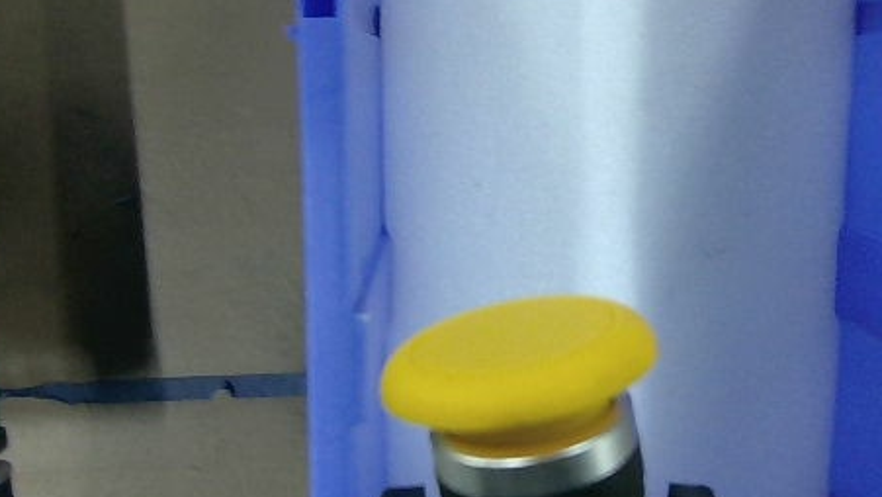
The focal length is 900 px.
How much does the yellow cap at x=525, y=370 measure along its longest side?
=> 4.1 cm.
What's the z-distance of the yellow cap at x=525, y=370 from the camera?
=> 12.7 cm.
